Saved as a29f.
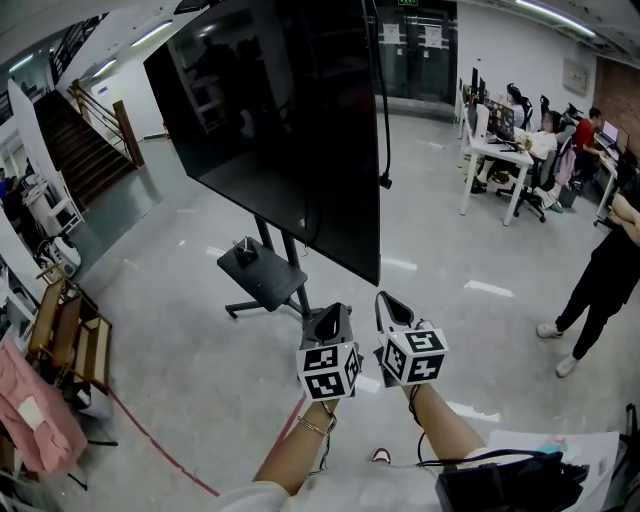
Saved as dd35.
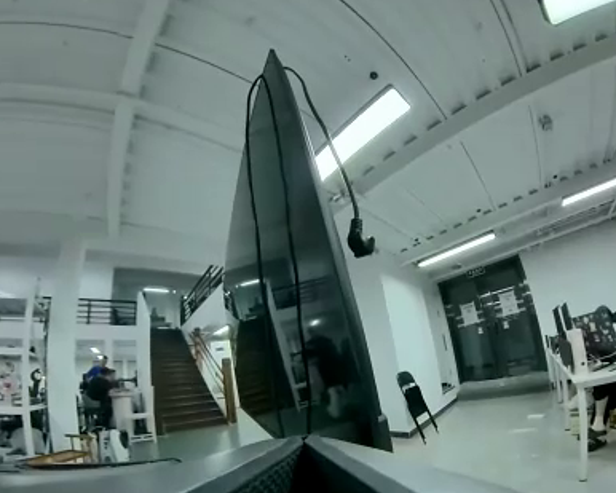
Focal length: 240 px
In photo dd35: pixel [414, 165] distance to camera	2.1 m.
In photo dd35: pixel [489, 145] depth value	2.1 m.
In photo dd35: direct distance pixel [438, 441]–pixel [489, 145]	3.4 m.
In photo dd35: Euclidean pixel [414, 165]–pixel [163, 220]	2.6 m.
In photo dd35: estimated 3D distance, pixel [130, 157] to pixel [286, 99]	2.1 m.
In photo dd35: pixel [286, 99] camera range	0.3 m.
